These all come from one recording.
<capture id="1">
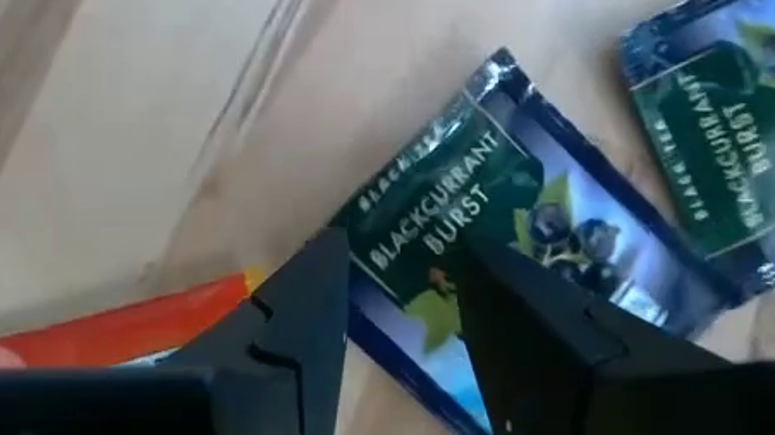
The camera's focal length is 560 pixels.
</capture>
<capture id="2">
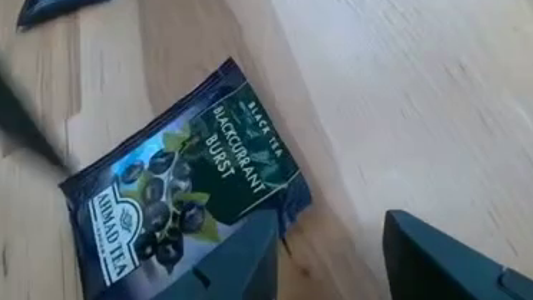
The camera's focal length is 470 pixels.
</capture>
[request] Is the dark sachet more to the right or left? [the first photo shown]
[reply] right
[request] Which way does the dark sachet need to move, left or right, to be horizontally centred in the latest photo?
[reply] right
